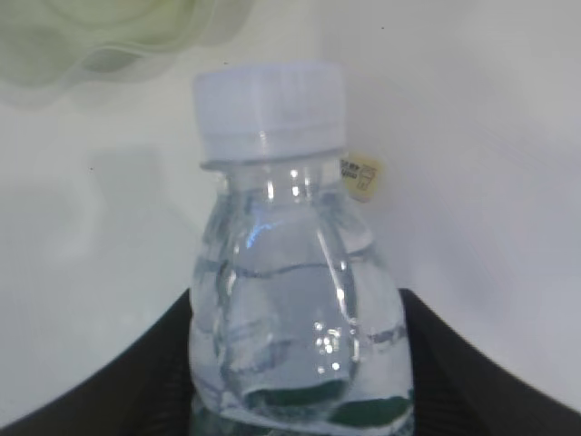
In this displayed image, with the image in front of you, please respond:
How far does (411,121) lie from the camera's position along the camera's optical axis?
0.814 feet

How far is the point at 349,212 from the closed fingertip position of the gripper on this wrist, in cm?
12.5

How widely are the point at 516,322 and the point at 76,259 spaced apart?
0.749 feet

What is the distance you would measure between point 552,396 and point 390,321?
0.530 ft

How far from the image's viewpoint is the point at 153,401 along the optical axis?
0.07 m

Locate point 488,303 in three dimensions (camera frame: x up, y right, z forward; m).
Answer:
(-0.051, 0.100, 0.227)

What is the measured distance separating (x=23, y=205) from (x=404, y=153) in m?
0.21

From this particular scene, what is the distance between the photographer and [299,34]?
260 mm

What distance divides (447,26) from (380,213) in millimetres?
117

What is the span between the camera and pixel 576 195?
0.24 meters

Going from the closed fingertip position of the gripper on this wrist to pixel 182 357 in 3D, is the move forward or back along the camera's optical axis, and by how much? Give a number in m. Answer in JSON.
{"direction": "back", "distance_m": 0.029}

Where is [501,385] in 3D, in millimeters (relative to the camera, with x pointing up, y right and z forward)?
(-30, 35, 75)

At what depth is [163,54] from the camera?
260 mm

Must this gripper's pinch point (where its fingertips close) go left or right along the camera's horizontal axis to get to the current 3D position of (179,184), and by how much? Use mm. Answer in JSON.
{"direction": "left", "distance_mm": 63}

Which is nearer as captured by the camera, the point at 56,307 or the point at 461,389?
the point at 461,389

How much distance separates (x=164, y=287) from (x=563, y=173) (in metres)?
0.22

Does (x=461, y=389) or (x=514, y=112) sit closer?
(x=461, y=389)

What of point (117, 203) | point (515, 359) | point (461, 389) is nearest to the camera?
point (461, 389)

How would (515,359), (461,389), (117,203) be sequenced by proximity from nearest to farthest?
1. (461,389)
2. (515,359)
3. (117,203)

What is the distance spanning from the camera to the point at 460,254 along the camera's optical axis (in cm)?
23.3

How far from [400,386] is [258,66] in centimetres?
19.8

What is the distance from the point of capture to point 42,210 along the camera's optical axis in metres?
0.24

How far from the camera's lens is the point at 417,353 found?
93 millimetres

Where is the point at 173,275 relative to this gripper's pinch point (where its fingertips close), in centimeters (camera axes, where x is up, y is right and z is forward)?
(-0.6, -6.3, 11.4)

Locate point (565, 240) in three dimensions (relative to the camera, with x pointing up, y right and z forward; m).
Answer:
(-0.019, 0.141, 0.232)

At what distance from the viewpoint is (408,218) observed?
23.7cm

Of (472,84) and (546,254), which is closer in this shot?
(546,254)
